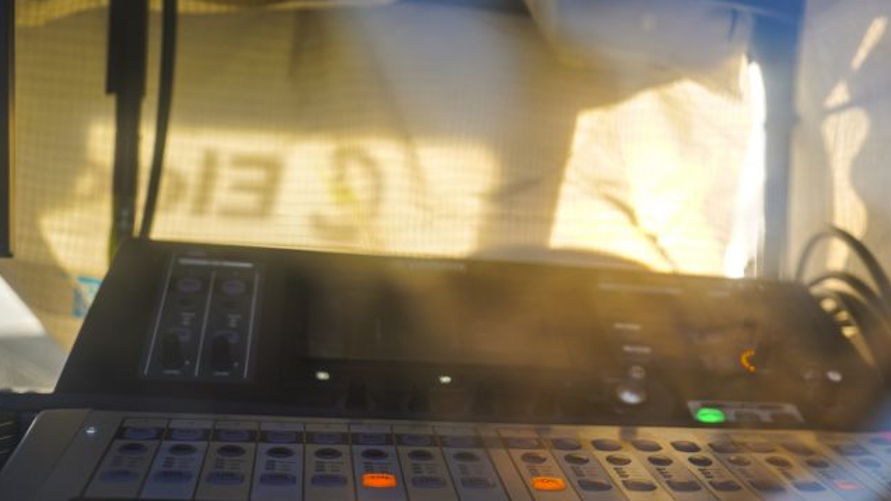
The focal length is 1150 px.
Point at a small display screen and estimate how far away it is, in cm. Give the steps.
Pixel: (444, 318)
Edges: (306, 312), (593, 326)
Size in pixels = sqrt((593 - 306)^2 + (326 - 312)^2) = 287 px
Real size: about 15.5 cm
Depth = focal length * real size / size in pixels = 1150 * 15.5 / 287 = 62.1 cm
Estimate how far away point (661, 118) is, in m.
0.827
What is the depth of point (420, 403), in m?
0.577
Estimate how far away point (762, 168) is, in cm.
86.6
